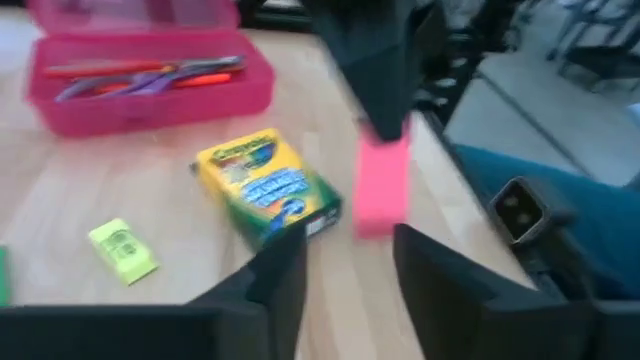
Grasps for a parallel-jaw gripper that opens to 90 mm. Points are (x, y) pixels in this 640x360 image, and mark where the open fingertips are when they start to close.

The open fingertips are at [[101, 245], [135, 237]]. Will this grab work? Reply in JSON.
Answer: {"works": false, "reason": "too_narrow"}

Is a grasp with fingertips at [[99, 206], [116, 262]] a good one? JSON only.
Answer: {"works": false, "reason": "finger_hits_object"}

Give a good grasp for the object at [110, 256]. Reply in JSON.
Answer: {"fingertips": [[88, 270], [152, 232]]}

